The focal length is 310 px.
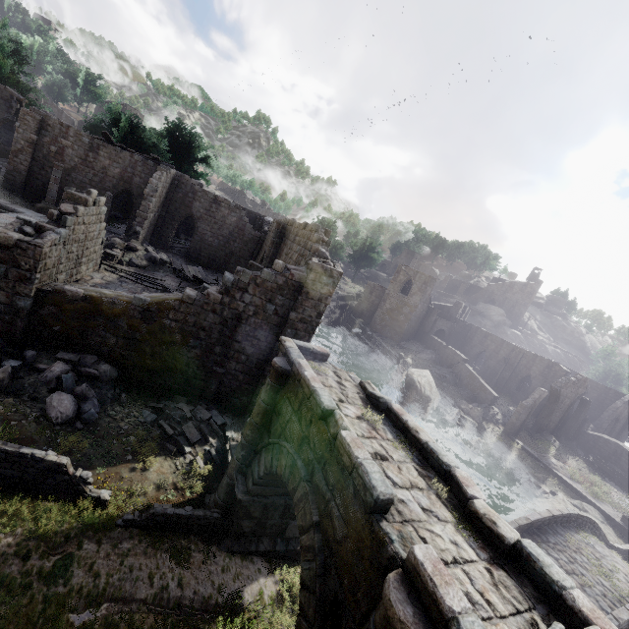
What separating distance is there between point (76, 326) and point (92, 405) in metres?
2.97

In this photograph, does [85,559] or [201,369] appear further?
[201,369]

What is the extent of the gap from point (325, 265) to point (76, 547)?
10515 millimetres

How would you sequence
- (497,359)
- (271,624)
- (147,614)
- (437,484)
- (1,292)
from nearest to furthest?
1. (437,484)
2. (147,614)
3. (271,624)
4. (1,292)
5. (497,359)

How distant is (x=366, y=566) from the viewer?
4266mm

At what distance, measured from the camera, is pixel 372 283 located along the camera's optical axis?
54.4 metres

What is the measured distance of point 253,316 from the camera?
503 inches

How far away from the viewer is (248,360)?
1331 centimetres

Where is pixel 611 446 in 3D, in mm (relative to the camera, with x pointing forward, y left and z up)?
(33500, -31668, -14080)

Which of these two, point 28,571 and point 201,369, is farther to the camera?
point 201,369

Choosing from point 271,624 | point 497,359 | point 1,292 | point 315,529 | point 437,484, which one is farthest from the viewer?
point 497,359

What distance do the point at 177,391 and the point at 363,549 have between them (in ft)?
34.9

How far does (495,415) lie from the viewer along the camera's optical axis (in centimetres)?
3447

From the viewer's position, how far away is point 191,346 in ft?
41.1

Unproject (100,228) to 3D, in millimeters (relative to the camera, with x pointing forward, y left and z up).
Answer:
(15406, 10471, 4213)

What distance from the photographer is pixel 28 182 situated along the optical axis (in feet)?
82.5

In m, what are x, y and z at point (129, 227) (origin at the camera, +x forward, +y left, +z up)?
(27.73, 16.34, 7.67)

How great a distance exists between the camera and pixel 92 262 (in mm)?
16047

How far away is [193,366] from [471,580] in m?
11.3

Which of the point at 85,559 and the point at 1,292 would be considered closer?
the point at 85,559

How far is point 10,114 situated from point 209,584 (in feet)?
135

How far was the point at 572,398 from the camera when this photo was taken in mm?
34000

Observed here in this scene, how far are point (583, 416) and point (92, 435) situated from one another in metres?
46.2
